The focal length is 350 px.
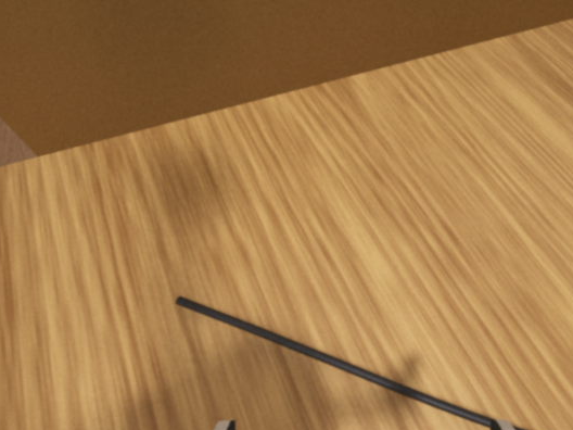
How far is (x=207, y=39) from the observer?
0.531m

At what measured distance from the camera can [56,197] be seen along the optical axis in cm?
29.1

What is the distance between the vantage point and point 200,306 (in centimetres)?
23.4

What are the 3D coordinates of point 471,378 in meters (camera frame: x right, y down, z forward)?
(0.119, 0.104, 0.206)

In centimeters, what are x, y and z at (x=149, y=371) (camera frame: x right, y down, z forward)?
(-7.9, 9.4, 22.1)

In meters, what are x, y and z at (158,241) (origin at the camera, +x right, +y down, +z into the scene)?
(-0.088, 0.020, 0.267)

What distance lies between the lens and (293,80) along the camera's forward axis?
64.2cm

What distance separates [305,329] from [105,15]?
45.3 centimetres

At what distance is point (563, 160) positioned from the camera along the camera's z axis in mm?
296

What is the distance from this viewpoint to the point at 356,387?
0.683ft

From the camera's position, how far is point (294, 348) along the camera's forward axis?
0.714 feet

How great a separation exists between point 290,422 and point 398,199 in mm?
179

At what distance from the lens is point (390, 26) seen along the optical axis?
620 mm

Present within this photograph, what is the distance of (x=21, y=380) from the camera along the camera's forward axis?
0.732ft
